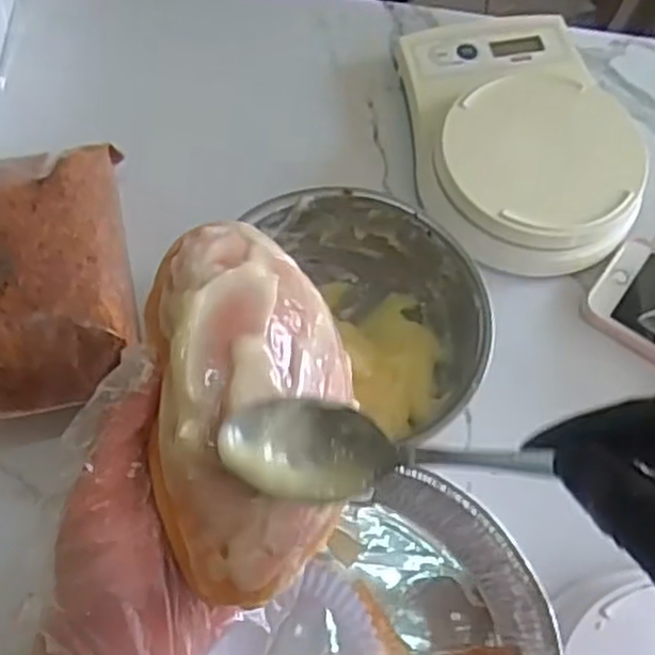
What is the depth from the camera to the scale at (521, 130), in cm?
50.9
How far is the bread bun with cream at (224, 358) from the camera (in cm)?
27.8
